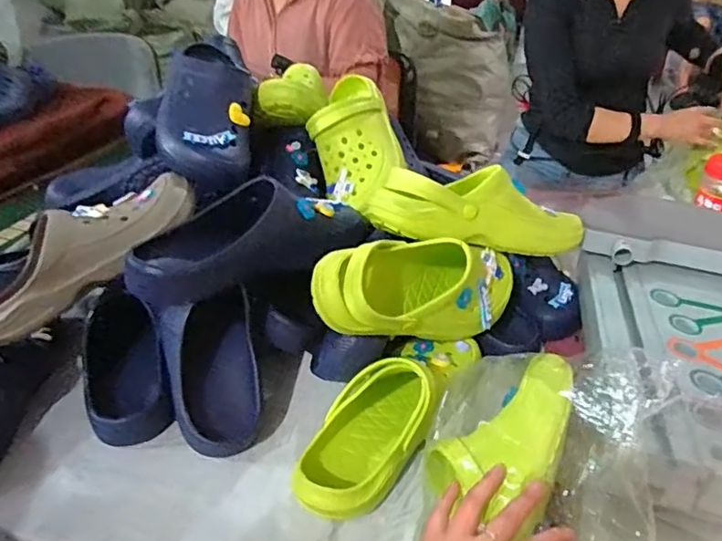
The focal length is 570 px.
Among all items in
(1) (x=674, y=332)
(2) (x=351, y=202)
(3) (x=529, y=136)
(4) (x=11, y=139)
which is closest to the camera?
(1) (x=674, y=332)

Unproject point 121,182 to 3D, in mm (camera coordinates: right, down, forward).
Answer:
(-342, -127, 859)

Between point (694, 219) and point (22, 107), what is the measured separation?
4.462 ft

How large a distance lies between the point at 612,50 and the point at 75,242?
46.37 inches

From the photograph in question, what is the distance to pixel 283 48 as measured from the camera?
4.852ft

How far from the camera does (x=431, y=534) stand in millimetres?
440

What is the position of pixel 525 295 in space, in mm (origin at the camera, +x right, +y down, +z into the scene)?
(233, 35, 781)

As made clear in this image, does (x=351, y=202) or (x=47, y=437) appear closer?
(x=47, y=437)

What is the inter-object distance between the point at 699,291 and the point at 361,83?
603mm

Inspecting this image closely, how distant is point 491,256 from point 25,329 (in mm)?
542

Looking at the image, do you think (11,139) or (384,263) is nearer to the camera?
(384,263)

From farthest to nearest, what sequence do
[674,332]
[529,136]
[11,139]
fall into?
[529,136] → [11,139] → [674,332]

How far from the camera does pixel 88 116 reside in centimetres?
131.3

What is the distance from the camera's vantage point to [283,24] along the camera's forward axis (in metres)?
1.45

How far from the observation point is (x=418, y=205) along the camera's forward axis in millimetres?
661

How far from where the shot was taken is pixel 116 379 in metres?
0.69

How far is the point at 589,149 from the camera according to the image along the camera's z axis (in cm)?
133.4

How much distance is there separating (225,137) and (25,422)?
41.6cm

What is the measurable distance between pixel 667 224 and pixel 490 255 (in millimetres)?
313

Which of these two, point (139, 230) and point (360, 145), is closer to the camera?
point (139, 230)

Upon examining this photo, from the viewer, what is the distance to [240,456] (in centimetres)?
63.5

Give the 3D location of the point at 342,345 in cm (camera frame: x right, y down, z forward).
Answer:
(-1.9, 8.6, 64.9)

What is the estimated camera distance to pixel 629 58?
4.293ft
